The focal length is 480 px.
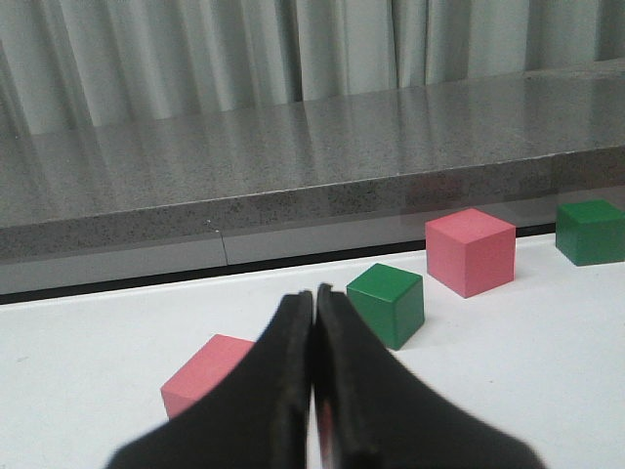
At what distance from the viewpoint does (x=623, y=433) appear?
0.303 m

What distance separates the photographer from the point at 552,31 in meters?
1.136

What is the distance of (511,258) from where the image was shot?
46.7 cm

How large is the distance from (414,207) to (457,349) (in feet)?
0.609

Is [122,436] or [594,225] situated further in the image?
[594,225]

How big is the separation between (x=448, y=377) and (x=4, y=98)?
1192 mm

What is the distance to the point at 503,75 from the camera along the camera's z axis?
3.544 ft

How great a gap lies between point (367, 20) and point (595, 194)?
27.04 inches

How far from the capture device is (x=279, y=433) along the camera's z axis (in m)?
0.063

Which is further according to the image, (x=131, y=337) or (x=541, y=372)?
(x=131, y=337)

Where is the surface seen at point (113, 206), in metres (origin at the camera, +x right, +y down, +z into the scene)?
(-0.228, -0.007, 0.550)

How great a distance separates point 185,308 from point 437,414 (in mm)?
476

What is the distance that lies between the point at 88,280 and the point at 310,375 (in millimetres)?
540

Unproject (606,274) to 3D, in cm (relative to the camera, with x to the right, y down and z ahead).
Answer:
(28.5, 5.9, 46.8)

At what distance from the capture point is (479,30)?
1.122m

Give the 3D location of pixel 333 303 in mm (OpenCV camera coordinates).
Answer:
(5, 21, 112)

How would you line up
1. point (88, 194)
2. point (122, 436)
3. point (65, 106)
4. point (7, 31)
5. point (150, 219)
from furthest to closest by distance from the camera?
point (65, 106), point (7, 31), point (88, 194), point (150, 219), point (122, 436)

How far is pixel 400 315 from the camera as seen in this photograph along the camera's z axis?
39.7 centimetres

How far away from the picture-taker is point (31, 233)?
536 mm

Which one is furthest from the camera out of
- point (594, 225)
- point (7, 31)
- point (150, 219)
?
point (7, 31)

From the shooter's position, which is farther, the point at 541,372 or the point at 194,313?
the point at 194,313

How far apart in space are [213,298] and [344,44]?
0.769 meters

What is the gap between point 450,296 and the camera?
46.7 cm
